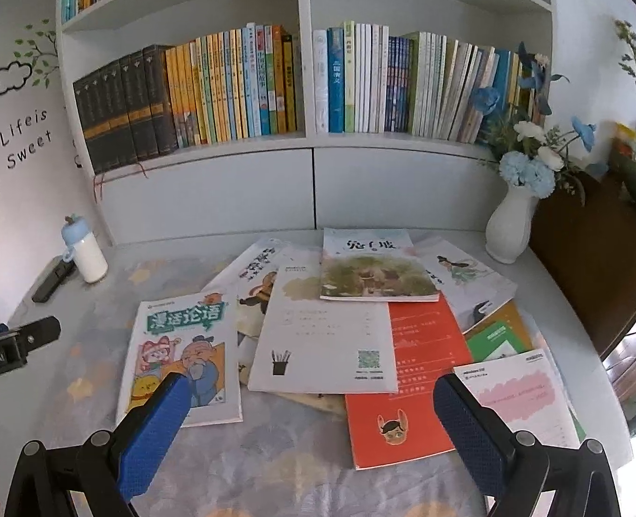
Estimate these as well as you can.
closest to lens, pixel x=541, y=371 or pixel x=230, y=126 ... Pixel x=541, y=371
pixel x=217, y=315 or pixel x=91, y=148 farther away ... Pixel x=91, y=148
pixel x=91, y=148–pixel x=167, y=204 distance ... 9 inches
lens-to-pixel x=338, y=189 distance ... 22 inches
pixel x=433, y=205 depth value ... 22 inches
